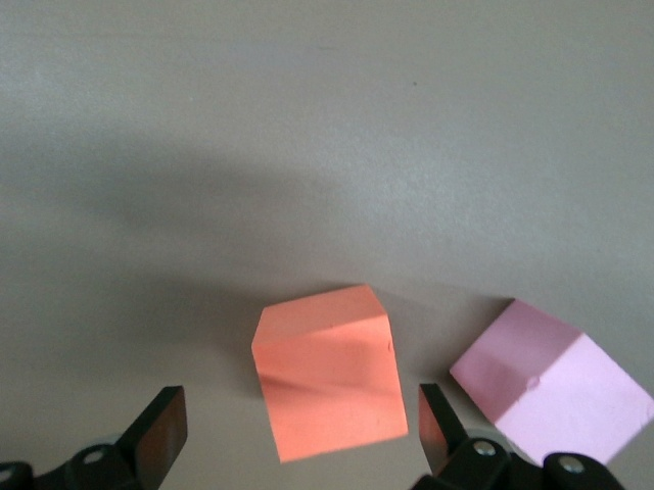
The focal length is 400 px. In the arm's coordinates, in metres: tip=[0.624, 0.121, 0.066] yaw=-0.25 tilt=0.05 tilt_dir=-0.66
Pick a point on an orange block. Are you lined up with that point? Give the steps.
Orange block: pixel (323, 351)
Spot straight below the gripper: (303, 380)
Gap right in the image ≈ 0.009 m
Gap up in the image ≈ 0.013 m
Image right, in the arm's axes = (cos(yaw), sin(yaw)) = (cos(-0.25), sin(-0.25)) = (0.969, -0.247)
Image up, in the arm's axes = (-sin(yaw), cos(yaw)) = (0.247, 0.969)
Move = gap right * image right + gap up * image up = 0.009 * (0.969, -0.247) + 0.013 * (0.247, 0.969) = (0.012, 0.010) m
Target = tip + move = (0.624, 0.121) + (0.012, 0.010) = (0.636, 0.131) m
Distance to move = sqrt(0.012^2 + 0.010^2) = 0.016 m
Lined up (within 0.02 m)? 0.016 < 0.02, so yes
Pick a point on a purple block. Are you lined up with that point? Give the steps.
Purple block: pixel (550, 390)
Spot straight below the gripper: (303, 380)
Gap right in the image ≈ 0.114 m
Gap up in the image ≈ -0.011 m
Image right, in the arm's axes = (cos(yaw), sin(yaw)) = (cos(-0.25), sin(-0.25)) = (0.969, -0.247)
Image up, in the arm's axes = (-sin(yaw), cos(yaw)) = (0.247, 0.969)
Move = gap right * image right + gap up * image up = 0.114 * (0.969, -0.247) + (-0.011) * (0.247, 0.969) = (0.108, -0.039) m
Target = tip + move = (0.624, 0.121) + (0.108, -0.039) = (0.732, 0.082) m
Distance to move = sqrt(0.108^2 + (-0.039)^2) = 0.115 m
Lined up (within 0.02 m)? 0.115 >= 0.02, so no
